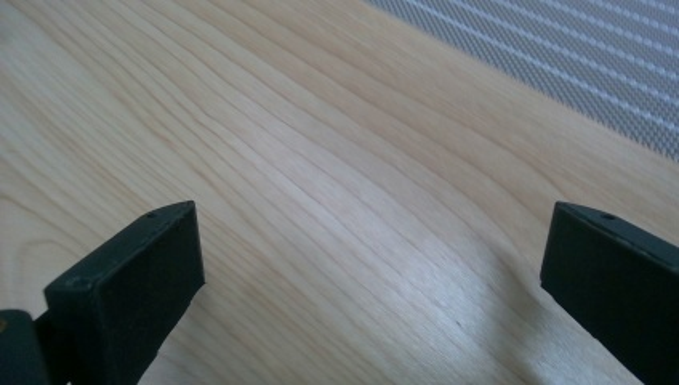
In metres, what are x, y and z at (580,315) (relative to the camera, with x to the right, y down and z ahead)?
(0.054, 0.027, 0.076)

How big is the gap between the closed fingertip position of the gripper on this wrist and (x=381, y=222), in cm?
0.6

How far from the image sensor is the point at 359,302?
0.104m

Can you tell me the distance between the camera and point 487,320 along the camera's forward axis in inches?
3.94

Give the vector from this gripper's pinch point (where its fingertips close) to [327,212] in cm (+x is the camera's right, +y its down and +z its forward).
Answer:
(-1.3, -0.2, 0.6)

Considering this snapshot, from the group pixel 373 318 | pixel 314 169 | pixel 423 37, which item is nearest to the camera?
pixel 373 318

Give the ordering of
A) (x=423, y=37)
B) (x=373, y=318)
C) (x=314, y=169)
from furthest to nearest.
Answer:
(x=423, y=37)
(x=314, y=169)
(x=373, y=318)

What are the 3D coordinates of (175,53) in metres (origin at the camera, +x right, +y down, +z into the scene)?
(-0.074, -0.063, 0.157)

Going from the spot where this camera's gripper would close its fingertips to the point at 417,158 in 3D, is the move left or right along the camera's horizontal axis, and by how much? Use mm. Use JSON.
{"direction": "right", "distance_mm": 20}

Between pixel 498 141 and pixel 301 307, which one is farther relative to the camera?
pixel 498 141

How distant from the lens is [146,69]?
0.154m

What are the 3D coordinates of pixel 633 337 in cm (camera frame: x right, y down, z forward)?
(5.6, 2.7, 6.5)

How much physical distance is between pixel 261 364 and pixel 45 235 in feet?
0.297

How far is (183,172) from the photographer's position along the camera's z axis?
12.8 cm

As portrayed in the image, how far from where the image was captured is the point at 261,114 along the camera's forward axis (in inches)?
5.45

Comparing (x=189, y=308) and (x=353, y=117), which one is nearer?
(x=189, y=308)

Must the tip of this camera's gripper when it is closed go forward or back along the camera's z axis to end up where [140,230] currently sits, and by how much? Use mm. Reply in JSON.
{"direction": "back", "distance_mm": 43}

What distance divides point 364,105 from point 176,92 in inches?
3.13

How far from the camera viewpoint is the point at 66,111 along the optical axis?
146 millimetres

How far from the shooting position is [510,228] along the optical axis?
0.366 feet

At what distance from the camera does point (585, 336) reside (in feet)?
0.317

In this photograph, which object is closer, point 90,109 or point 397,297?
point 397,297

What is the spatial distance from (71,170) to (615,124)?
8.08 inches

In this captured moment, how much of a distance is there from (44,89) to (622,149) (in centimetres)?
23.5

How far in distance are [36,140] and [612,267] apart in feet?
0.638

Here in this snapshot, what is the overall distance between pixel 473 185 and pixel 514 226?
0.062ft

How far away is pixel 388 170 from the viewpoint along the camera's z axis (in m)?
0.124
